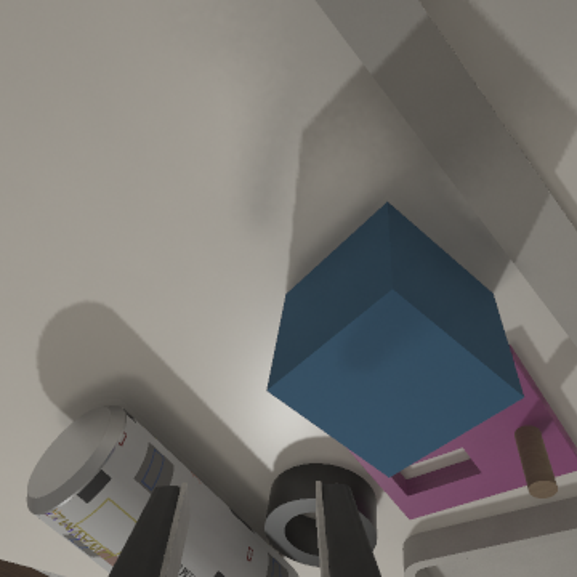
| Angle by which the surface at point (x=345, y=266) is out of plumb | 0° |
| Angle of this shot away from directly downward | 34° |
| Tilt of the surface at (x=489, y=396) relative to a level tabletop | 0° |
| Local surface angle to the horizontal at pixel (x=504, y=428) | 0° |
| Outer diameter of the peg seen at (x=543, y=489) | 10mm |
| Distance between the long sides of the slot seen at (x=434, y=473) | 17mm |
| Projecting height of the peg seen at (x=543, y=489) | 26mm |
